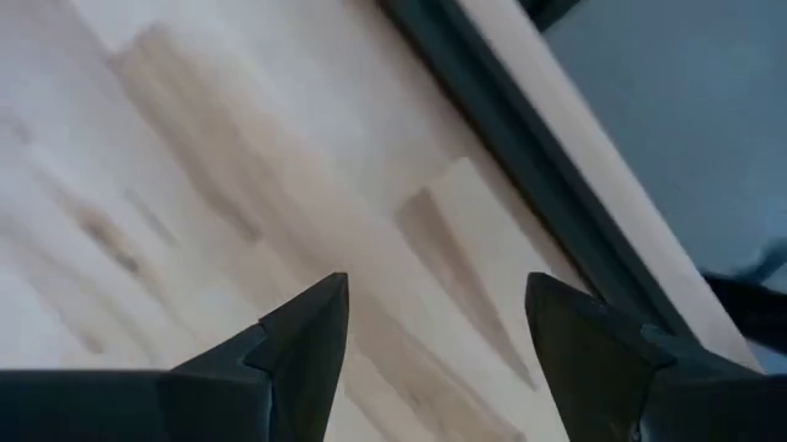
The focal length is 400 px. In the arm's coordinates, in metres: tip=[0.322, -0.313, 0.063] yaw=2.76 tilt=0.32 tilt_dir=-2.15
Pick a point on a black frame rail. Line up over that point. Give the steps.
Black frame rail: at (517, 160)
Spot straight below the gripper: (415, 260)
Error right in the image ≈ 0.038 m
Error up in the image ≈ 0.041 m
Image right, in the arm's axes = (cos(yaw), sin(yaw)) = (cos(2.76), sin(2.76)) = (-0.928, 0.372)
Image up, in the arm's axes = (-sin(yaw), cos(yaw)) = (-0.372, -0.928)
Move = error right * image right + error up * image up = 0.038 * (-0.928, 0.372) + 0.041 * (-0.372, -0.928) = (-0.051, -0.024) m
Goal = tip + move = (0.322, -0.313) + (-0.051, -0.024) = (0.271, -0.337) m
Distance to move = sqrt((-0.051)^2 + (-0.024)^2) = 0.056 m
Lined up to begin with (within 0.02 m)? 0.056 >= 0.02, so no
